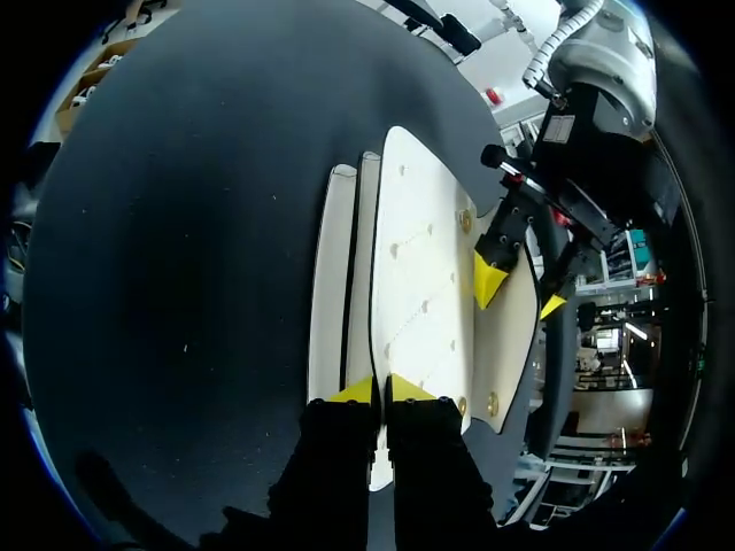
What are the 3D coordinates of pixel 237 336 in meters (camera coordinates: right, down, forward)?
(-0.078, 0.028, 0.113)

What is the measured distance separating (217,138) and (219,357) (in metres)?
0.135

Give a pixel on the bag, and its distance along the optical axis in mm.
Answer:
(424, 263), 134 mm

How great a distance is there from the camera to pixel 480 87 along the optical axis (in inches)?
95.00

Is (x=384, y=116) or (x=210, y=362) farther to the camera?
(x=384, y=116)

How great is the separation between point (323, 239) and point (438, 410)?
120mm

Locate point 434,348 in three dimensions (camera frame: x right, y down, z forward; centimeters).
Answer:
(3.2, 3.7, 13.8)

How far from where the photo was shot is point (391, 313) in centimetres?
11.0

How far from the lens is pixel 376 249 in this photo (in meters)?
0.105

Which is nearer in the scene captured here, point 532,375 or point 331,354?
point 331,354

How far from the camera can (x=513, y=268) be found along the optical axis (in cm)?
16.2

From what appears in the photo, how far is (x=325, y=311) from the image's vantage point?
0.462 feet

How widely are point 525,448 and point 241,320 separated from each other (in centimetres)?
121.0

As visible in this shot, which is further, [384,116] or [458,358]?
[384,116]

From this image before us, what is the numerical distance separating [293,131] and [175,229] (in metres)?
0.108

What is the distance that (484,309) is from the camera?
183 millimetres

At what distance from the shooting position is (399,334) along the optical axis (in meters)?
0.114

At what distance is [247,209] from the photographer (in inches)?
4.86
